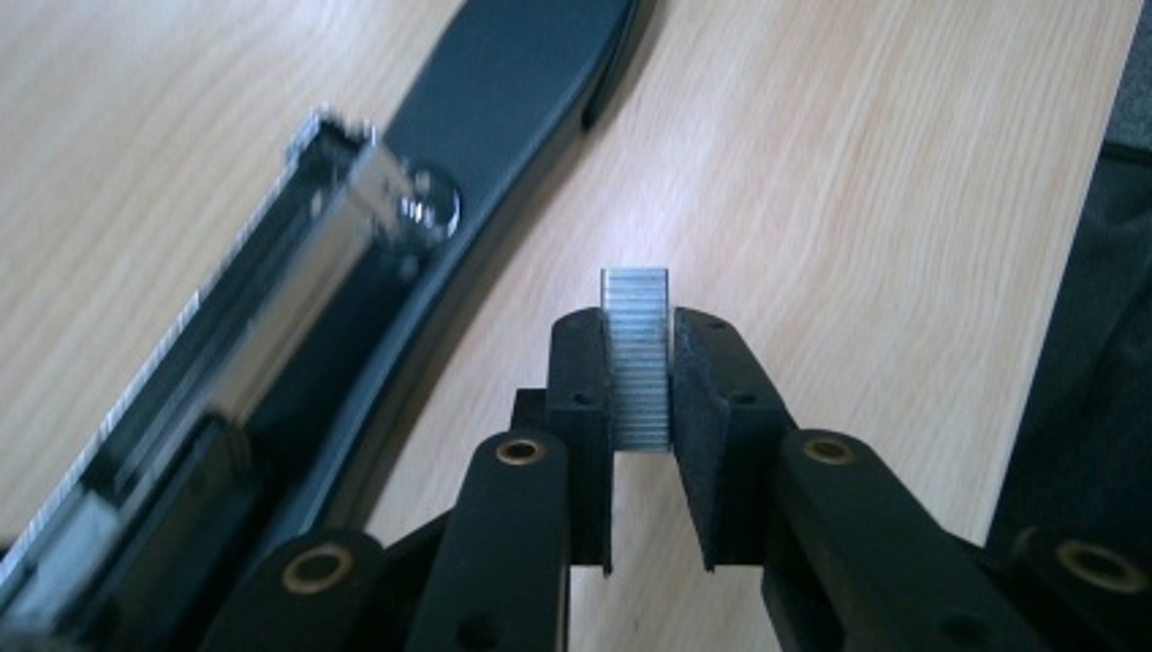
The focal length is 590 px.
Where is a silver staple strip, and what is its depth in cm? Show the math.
Position in the image: (634, 286)
Edge pixels: (634, 269), (637, 449)
Size in pixels = sqrt((637 - 634)^2 + (449 - 269)^2) = 180 px
Real size: about 3.6 cm
Depth = focal length * real size / size in pixels = 590 * 3.6 / 180 = 11.8 cm
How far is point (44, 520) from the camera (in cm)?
10.5
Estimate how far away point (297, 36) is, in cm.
19.4
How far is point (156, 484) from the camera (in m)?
0.10
